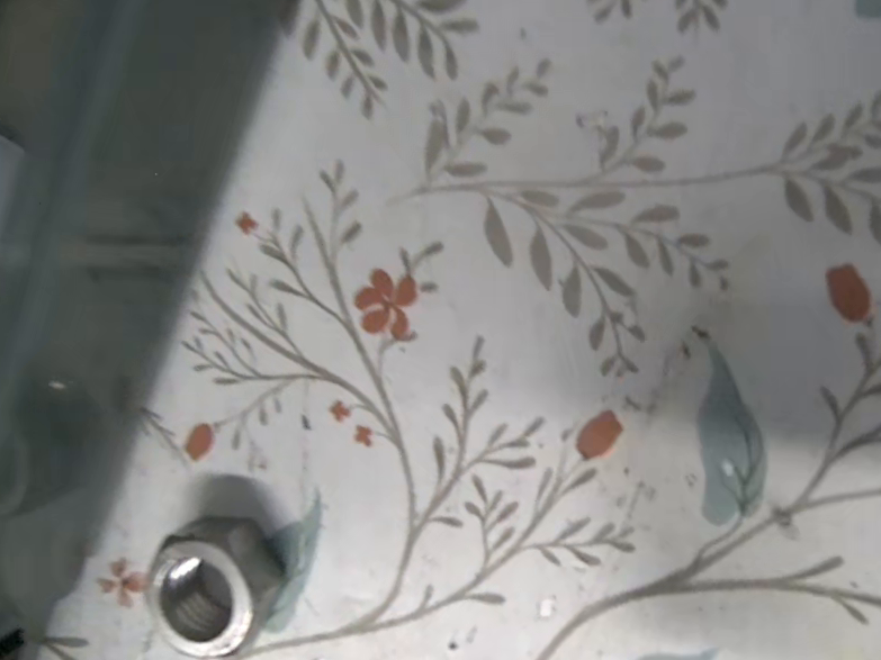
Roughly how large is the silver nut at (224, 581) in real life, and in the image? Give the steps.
True span ≈ 2.6 cm
Endpoints: (156, 615), (274, 557)
Apparent span = sqrt((274 - 156)^2 + (615 - 557)^2) = 131 px
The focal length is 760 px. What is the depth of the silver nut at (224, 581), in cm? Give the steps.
Depth = focal length * true span / apparent span = 760 * 2.6 / 131 = 15.1 cm
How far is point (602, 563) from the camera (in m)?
0.148
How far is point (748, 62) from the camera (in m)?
0.131
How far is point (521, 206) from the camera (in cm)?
14.2
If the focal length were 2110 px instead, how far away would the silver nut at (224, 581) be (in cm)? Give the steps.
Depth = focal length * true span / apparent span = 2110 * 2.6 / 131 = 41.9 cm
